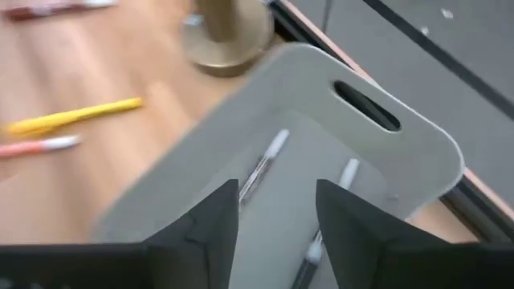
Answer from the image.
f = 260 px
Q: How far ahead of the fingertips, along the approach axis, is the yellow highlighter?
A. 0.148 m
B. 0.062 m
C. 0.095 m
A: A
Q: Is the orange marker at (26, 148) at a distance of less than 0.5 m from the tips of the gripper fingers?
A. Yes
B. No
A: A
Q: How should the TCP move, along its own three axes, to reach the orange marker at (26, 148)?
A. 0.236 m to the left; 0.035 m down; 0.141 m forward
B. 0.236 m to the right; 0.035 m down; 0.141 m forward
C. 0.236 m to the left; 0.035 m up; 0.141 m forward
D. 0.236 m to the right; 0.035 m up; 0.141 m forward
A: A
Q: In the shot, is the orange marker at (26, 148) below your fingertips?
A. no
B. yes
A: A
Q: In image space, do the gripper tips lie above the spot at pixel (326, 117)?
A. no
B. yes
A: A
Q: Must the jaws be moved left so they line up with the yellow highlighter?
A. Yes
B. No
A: A
